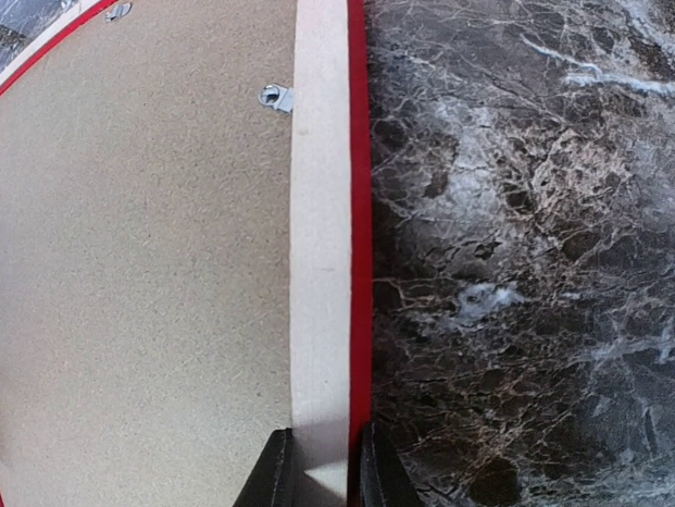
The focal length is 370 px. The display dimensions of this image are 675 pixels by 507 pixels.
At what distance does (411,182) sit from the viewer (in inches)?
4.00

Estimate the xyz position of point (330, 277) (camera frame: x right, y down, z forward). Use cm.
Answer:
(-0.1, 0.5, 8.3)

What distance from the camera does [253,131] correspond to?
0.110 m

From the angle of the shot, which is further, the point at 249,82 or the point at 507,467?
the point at 249,82

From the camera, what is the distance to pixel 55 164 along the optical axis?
14.6cm

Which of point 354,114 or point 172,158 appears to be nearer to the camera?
point 354,114

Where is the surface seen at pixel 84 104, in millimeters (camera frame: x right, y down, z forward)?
(-122, -73, 142)

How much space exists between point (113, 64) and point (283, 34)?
92 mm

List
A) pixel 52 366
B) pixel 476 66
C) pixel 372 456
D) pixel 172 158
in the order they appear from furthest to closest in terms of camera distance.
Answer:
pixel 52 366, pixel 172 158, pixel 476 66, pixel 372 456

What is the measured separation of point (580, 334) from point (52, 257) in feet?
0.685

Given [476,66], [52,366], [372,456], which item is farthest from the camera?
[52,366]

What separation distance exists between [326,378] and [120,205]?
0.340 ft

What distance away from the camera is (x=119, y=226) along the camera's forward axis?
4.93 inches

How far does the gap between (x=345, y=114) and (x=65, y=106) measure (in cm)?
16.3

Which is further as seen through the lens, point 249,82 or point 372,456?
point 249,82

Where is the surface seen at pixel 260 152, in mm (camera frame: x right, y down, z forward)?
(-23, -30, 108)

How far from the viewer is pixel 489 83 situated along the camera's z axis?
0.312ft

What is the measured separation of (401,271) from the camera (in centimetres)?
10.1

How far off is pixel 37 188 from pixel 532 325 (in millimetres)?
225

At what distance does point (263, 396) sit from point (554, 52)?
13.5 centimetres

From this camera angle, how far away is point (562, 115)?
0.088m

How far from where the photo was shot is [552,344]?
86mm

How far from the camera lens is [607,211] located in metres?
0.083
